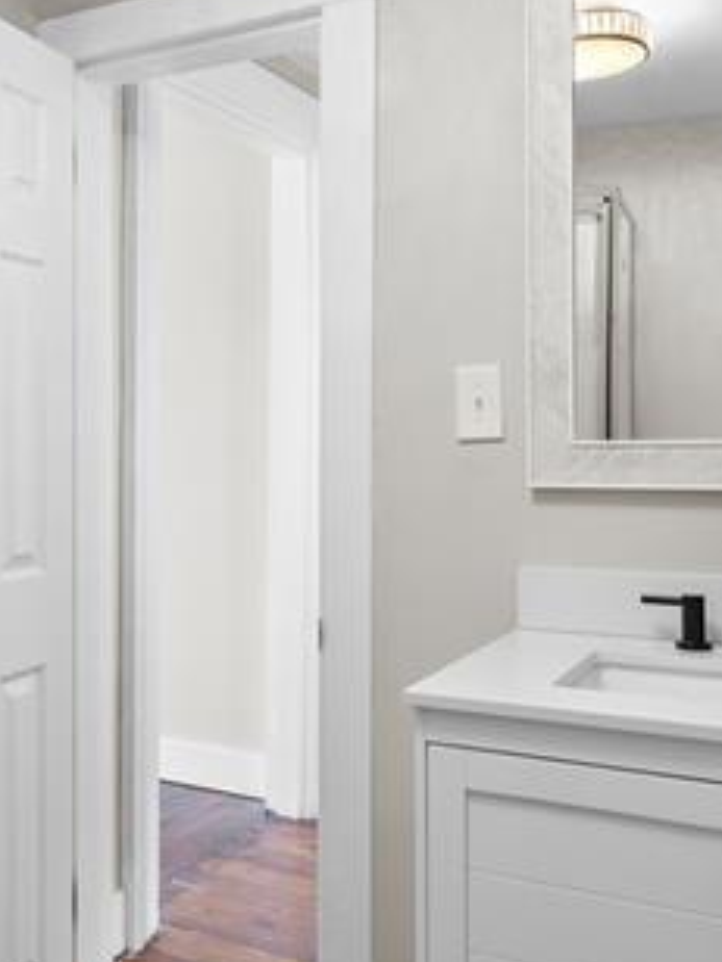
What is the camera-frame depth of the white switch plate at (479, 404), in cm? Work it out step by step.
Opposite edges: (478, 364), (480, 445)
Real size parallel to the image plane ≈ 14.4 cm
Size in the image = √((480 − 478)² + (445 − 364)²) = 81 px
Focal length ≈ 1160 px
Distance from the camera = focal length × real size ÷ size in the image = 1160 × 14.4 ÷ 81 = 206.2 cm
